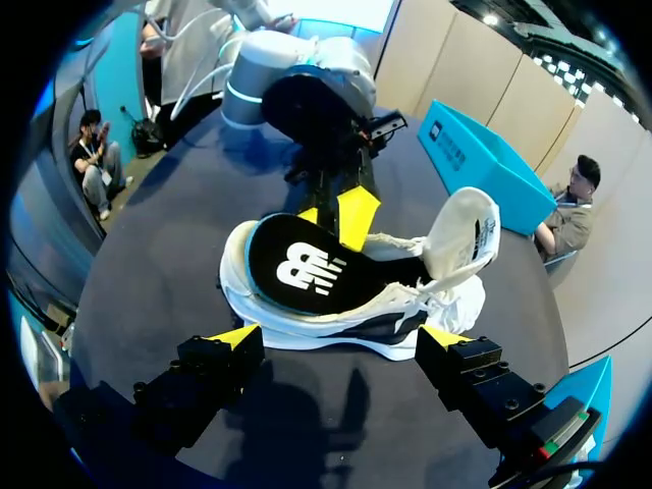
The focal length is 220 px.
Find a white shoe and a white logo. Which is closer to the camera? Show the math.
White shoe: pixel (446, 303), depth ≈ 17.5 cm
White logo: pixel (307, 265), depth ≈ 13.0 cm
Compare the depths: 13.0 < 17.5
Answer: white logo
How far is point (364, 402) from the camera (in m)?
0.177
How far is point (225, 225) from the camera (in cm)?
25.8
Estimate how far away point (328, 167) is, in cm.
18.6
